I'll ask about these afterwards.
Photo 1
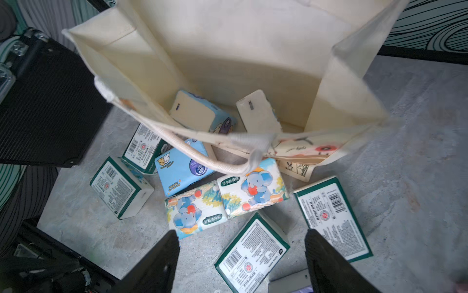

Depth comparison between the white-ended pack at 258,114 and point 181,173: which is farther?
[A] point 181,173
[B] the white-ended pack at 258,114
A
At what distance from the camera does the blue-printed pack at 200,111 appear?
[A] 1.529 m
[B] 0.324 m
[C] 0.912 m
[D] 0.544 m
B
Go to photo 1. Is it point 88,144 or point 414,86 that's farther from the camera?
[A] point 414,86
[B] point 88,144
B
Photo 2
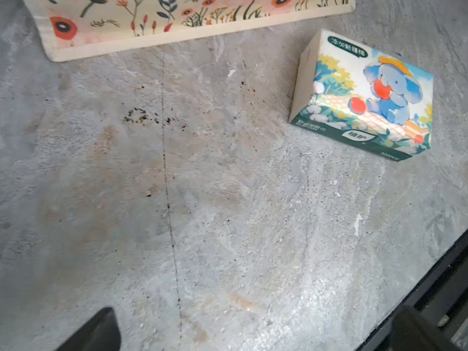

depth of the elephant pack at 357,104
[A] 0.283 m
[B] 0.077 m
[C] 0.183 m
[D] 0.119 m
A
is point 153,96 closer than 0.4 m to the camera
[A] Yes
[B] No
A
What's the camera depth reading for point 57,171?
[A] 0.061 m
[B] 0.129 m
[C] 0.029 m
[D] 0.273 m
D
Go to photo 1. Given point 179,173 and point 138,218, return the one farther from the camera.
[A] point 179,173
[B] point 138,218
B
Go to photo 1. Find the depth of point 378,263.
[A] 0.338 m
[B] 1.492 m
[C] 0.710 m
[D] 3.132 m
A
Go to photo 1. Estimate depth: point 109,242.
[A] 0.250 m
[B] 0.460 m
B
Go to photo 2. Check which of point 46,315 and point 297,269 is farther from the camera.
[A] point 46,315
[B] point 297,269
B
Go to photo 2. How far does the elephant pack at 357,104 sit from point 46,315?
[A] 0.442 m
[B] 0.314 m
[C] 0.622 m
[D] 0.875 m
B
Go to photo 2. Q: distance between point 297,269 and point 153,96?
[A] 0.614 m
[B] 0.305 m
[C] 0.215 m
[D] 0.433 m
C
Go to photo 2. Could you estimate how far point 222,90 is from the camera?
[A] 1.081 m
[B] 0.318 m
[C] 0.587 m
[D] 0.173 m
B
